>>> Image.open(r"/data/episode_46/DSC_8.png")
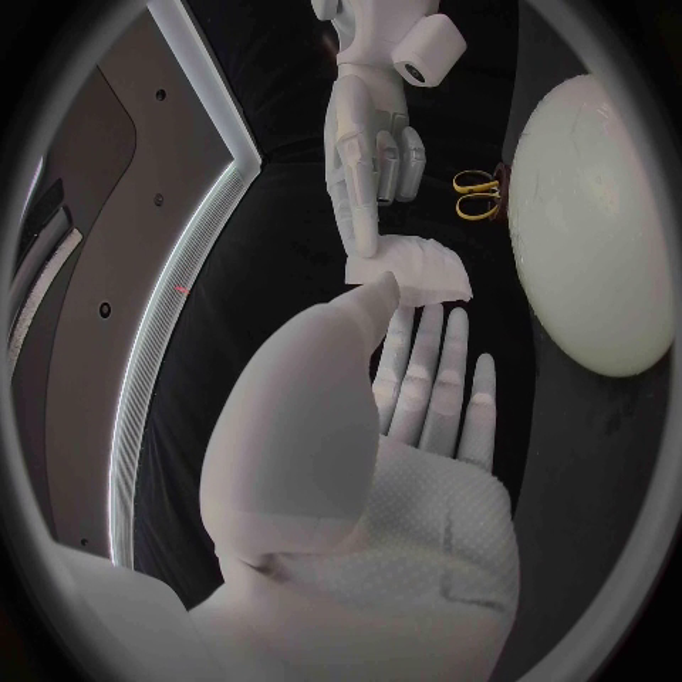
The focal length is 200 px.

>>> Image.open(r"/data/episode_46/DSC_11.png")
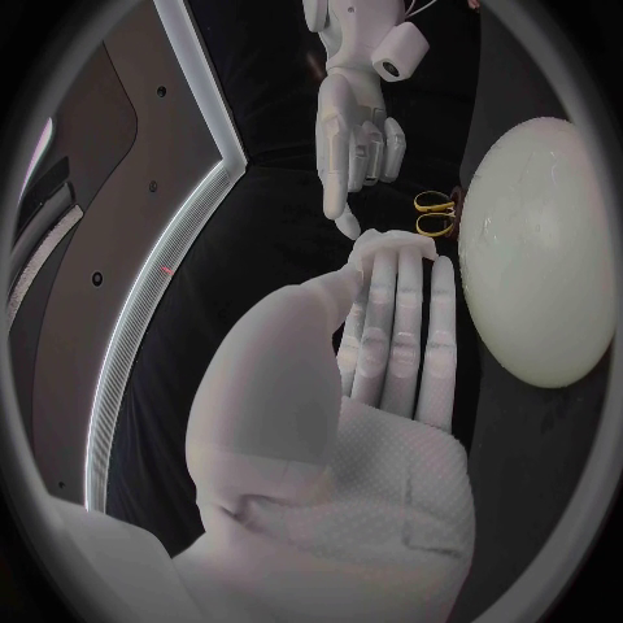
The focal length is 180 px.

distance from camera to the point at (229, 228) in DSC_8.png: 107.1 centimeters
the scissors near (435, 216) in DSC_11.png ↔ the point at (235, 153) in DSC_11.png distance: 151.9 centimeters
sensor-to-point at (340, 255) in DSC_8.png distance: 76.6 centimeters
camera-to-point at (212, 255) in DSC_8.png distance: 104.3 centimeters
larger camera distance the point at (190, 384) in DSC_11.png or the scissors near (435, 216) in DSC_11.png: The point at (190, 384) in DSC_11.png
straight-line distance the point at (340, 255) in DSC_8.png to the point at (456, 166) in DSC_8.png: 76.8 centimeters
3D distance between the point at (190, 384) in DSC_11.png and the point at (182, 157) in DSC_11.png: 119.0 centimeters
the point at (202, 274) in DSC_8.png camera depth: 102.3 centimeters
